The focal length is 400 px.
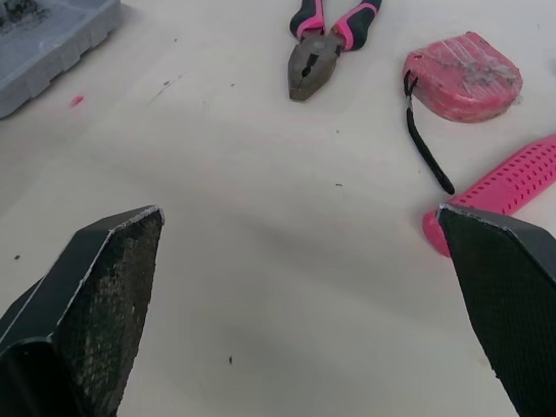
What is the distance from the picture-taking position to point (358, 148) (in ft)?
0.701

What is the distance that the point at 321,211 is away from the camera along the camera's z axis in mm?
189

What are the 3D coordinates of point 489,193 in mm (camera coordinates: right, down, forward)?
(97, -7, 186)

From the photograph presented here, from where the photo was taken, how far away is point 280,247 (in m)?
0.175

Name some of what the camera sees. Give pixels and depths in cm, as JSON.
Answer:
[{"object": "hammer", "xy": [513, 189], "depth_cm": 18.9}]

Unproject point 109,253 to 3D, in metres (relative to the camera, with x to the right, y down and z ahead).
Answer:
(-0.029, 0.008, 0.069)

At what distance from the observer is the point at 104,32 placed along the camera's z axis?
23.6 centimetres

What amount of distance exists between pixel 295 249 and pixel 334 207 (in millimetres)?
31

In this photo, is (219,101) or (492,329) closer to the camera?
(492,329)

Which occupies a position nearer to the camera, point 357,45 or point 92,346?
point 92,346

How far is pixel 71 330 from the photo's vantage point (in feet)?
0.187

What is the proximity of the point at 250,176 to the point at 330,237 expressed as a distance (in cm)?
5.0

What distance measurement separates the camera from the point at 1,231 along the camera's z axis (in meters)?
0.170

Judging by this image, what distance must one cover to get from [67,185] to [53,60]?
0.252 ft

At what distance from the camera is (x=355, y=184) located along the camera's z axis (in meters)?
0.199

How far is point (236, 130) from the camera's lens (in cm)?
21.4

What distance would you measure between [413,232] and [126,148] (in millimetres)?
147

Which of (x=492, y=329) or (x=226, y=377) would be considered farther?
(x=226, y=377)
